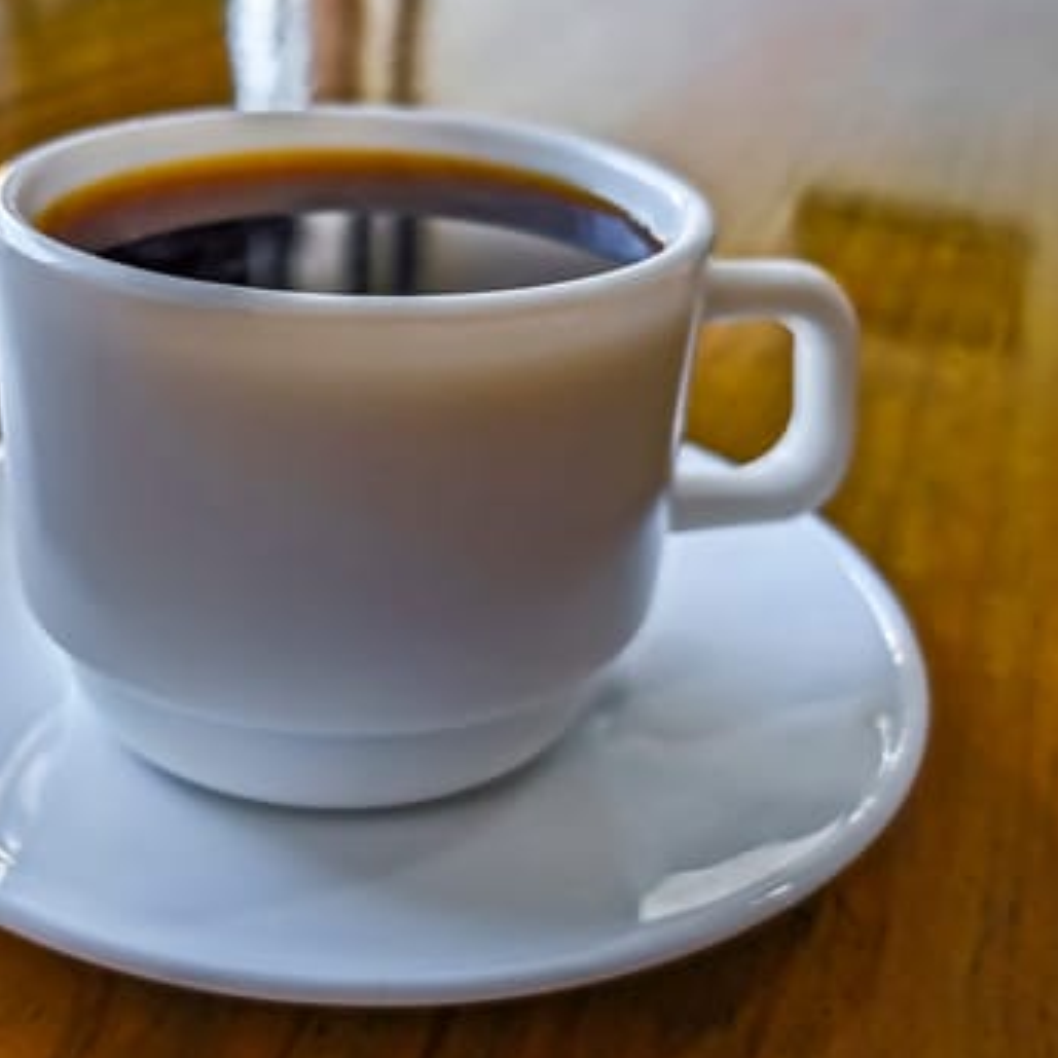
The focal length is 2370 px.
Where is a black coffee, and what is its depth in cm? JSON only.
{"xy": [353, 223], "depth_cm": 30.5}
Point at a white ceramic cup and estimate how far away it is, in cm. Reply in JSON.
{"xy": [368, 467], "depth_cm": 25.7}
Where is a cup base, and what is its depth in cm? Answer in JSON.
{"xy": [328, 757], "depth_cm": 27.2}
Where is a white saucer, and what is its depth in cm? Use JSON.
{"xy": [368, 896], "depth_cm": 26.2}
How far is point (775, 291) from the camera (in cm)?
29.2
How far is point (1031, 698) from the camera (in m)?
0.31
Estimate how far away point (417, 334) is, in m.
0.25
